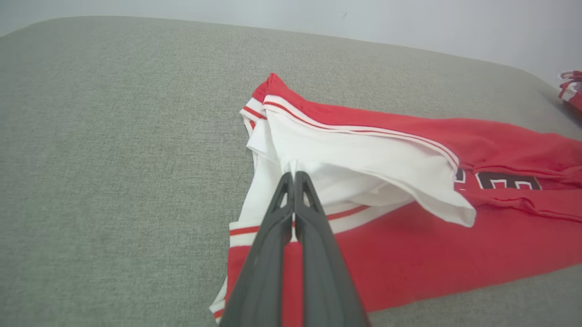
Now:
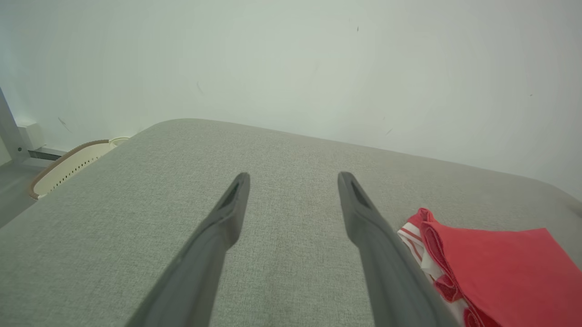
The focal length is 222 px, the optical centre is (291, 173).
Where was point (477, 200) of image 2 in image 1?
[428, 82]
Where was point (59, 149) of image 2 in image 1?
out of view
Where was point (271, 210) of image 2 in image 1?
[116, 114]
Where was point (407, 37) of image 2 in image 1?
out of view
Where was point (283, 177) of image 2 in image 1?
[150, 70]
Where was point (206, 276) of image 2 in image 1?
on the gripper
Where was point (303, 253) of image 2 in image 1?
[146, 164]
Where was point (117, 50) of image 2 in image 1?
out of view
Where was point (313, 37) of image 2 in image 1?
out of view
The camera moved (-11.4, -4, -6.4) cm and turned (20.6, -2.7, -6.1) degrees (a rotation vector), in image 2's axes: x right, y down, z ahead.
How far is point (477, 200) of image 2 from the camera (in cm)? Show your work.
Match in image 1: (428, 82)
Lens distortion: too large to triangulate
Depth ≈ 36.5 cm
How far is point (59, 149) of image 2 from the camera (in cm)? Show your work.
Match in image 1: out of view, so can't triangulate
Depth ≈ 70.1 cm
